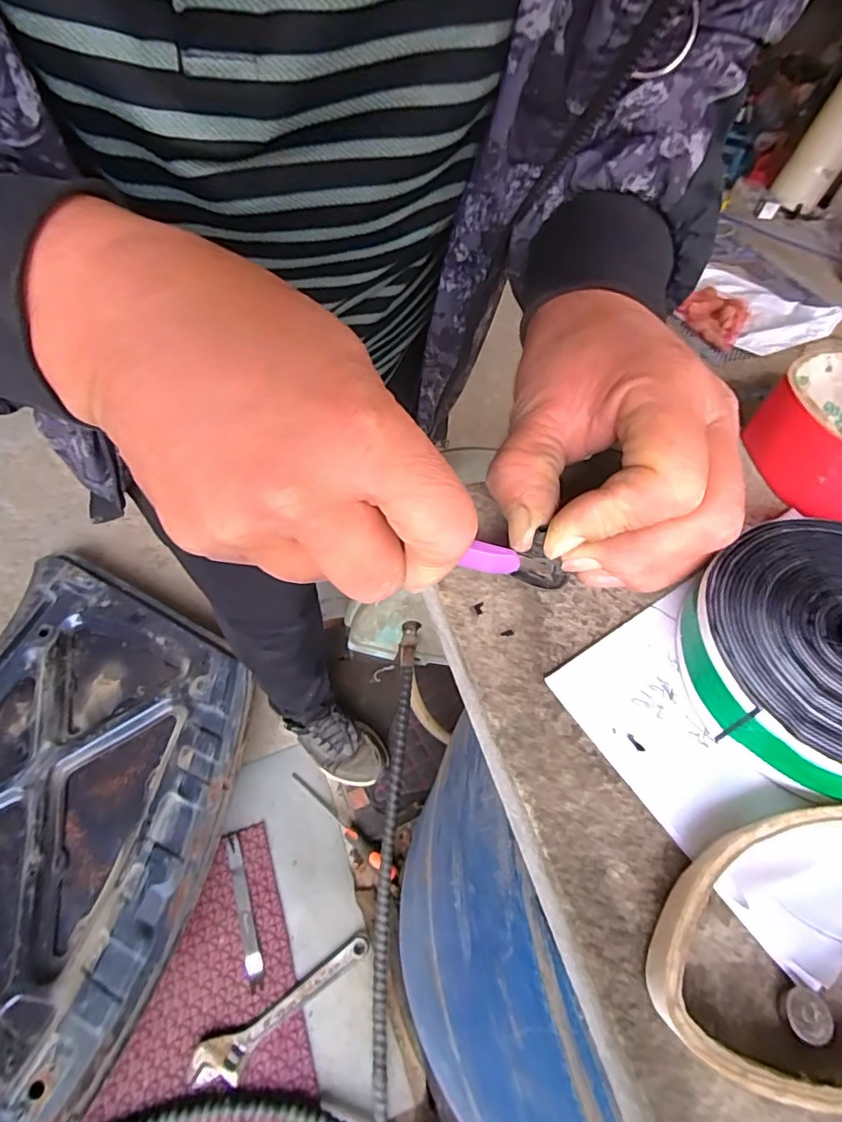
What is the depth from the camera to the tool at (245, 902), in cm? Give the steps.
Edges: (233, 832), (257, 987)
True size parallel to the image plane: about 26.2 cm
Apparent size = sqrt((257 - 233)^2 + (987 - 832)^2) = 157 px
Focal length: about 550 px
Depth = focal length * true size / apparent size = 550 * 26.2 / 157 = 91.8 cm
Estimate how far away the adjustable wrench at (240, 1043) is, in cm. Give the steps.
Edges: (355, 934), (206, 1086)
True size parallel to the image plane: about 32.3 cm
Apparent size = sqrt((355 - 206)^2 + (1086 - 934)^2) = 213 px
Depth = focal length * true size / apparent size = 550 * 32.3 / 213 = 83.4 cm
